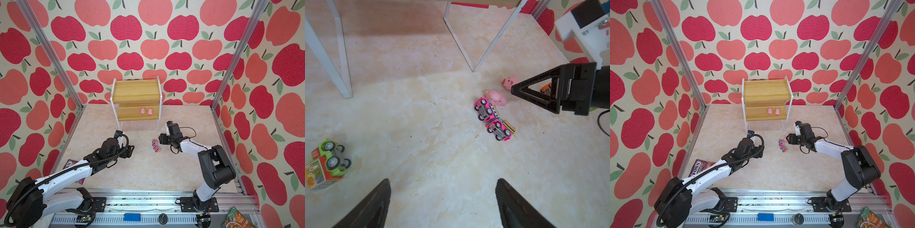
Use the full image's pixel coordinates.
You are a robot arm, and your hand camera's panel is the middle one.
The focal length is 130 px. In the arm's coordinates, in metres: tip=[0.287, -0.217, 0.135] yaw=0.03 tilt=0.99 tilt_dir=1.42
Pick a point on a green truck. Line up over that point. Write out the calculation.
Green truck: pixel (327, 164)
Going straight down, the gripper lands at: (423, 184)
Error right in the image ≈ -0.122 m
Error up in the image ≈ 0.021 m
Image right, in the arm's axes = (cos(yaw), sin(yaw)) = (cos(0.03), sin(0.03)) = (1.000, 0.030)
Image up, in the arm's axes = (-sin(yaw), cos(yaw)) = (-0.030, 1.000)
Move = error right * image right + error up * image up = -0.122 * (1.000, 0.030) + 0.021 * (-0.030, 1.000) = (-0.123, 0.017) m
Goal = tip + move = (0.287, -0.217) + (-0.123, 0.017) = (0.164, -0.200) m
Distance to move = sqrt((-0.123)^2 + 0.017^2) = 0.124 m
Lined up before moving (within 0.02 m)? 0.124 >= 0.02, so no
